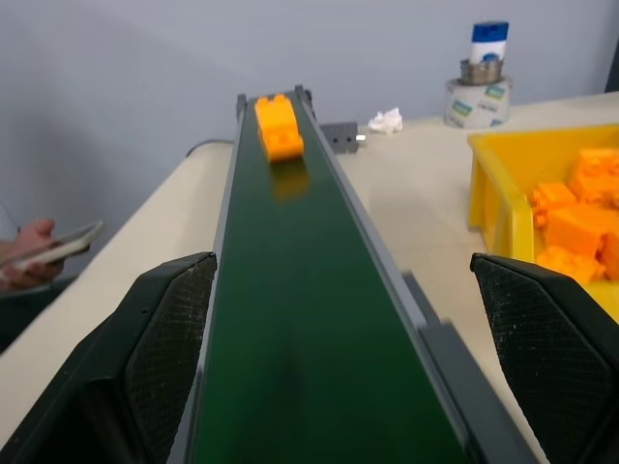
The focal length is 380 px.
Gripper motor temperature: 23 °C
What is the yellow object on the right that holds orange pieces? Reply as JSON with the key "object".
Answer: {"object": "bin"}
At what distance from the camera does the belt at (301, 309) appear, in inches? Format: JSON
Answer: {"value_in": 6.3}
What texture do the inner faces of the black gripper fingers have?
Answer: fine ridged texture
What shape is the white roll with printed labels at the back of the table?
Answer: a short cylinder
depth from camera for the block at (279, 128)
Report lengths in inches. Format: JSON
Answer: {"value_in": 12.9}
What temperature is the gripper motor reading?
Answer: 23 °C
